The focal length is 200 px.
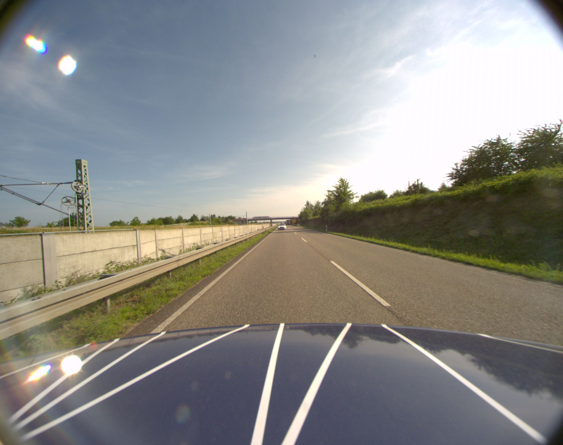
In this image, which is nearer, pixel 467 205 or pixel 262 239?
pixel 467 205

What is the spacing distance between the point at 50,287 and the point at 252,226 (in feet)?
180

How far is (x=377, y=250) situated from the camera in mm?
10289

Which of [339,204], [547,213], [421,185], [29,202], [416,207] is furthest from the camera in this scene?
[421,185]

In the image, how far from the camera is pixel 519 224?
8493 mm

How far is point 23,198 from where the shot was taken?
1150 centimetres

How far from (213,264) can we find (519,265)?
433 inches

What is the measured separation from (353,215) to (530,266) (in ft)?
74.7

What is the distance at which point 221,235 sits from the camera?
36973 millimetres

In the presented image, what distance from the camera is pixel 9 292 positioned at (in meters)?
7.44

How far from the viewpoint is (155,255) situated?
58.1 ft

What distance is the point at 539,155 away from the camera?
2217cm

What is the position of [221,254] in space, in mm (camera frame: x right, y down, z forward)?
(-3245, 1578, 10519)

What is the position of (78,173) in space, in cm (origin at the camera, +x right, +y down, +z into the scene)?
(-1194, -298, 1158)

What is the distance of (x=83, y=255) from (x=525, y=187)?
22186 mm

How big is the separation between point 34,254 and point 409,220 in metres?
22.2

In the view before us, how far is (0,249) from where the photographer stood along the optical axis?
24.0 ft

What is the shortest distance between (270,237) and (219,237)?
55.1 feet

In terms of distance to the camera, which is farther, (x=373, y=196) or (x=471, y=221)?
(x=373, y=196)

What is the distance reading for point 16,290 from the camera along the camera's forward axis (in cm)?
759

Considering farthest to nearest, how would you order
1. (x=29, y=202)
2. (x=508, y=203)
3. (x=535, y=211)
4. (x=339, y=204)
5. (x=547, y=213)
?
(x=339, y=204)
(x=29, y=202)
(x=508, y=203)
(x=535, y=211)
(x=547, y=213)

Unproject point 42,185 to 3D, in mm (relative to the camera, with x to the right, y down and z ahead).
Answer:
(-11670, -1889, 9587)
